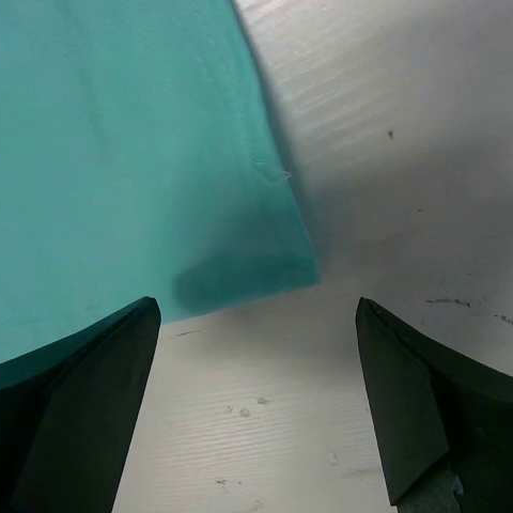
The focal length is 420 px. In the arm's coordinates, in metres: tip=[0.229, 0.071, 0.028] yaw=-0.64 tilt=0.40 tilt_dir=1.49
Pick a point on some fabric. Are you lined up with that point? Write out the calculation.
Fabric: at (109, 173)
Where the gripper would land: (269, 281)
Error right in the image ≈ -0.060 m
Error up in the image ≈ 0.040 m
Image right, in the arm's axes = (cos(yaw), sin(yaw)) = (cos(-0.64), sin(-0.64)) = (0.802, -0.597)
Image up, in the arm's axes = (-sin(yaw), cos(yaw)) = (0.597, 0.802)
Move = error right × image right + error up × image up = -0.060 × (0.802, -0.597) + 0.040 × (0.597, 0.802) = (-0.024, 0.068) m
Goal = tip + move = (0.229, 0.071) + (-0.024, 0.068) = (0.205, 0.139) m
Length of the move = √((-0.024)² + 0.068²) = 0.072 m
Lined up (within 0.02 m)? 0.072 ≥ 0.02, so no
